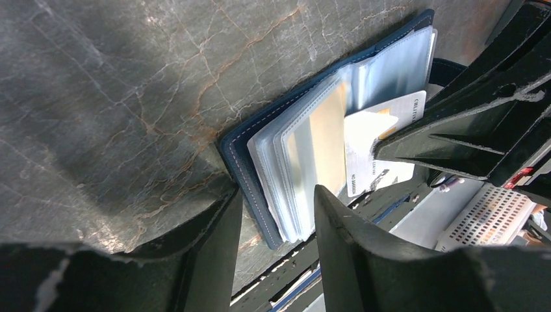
Input: Give the distance from the end effector fingertips to the white credit card @ (371, 175).
A) 9.1 cm B) 18.1 cm C) 2.3 cm D) 4.5 cm
Output: A)
Input: Check whether the wallet @ (446, 69) sits less than 6.7 cm away from the jaw tips.
A) No B) Yes
Output: A)
